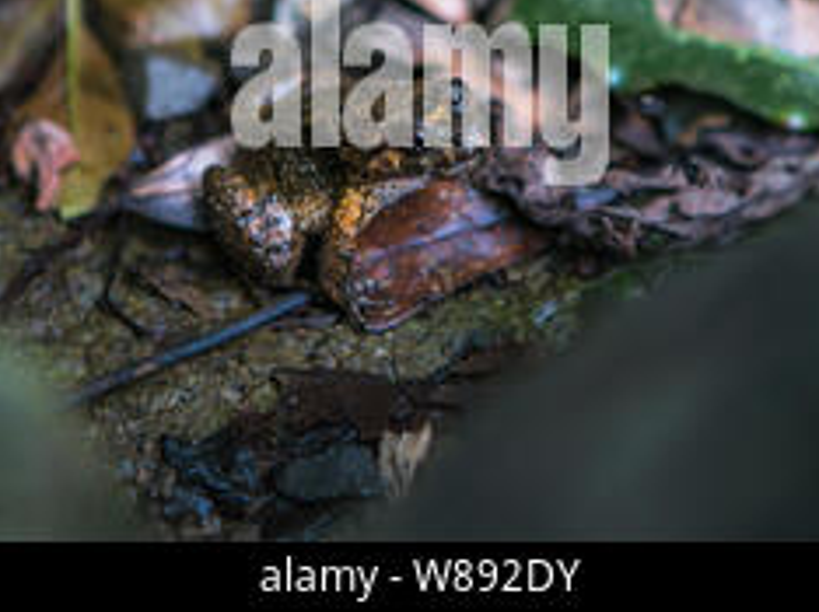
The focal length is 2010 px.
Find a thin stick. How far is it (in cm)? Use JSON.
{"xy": [190, 351], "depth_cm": 33.1}
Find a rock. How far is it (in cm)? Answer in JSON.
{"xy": [330, 477], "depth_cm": 31.7}
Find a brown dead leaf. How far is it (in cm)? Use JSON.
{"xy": [677, 190], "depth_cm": 35.3}
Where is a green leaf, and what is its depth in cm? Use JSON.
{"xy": [740, 64], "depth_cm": 37.6}
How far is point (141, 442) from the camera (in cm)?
32.1
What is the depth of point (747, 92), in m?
0.374
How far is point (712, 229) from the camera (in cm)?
34.6
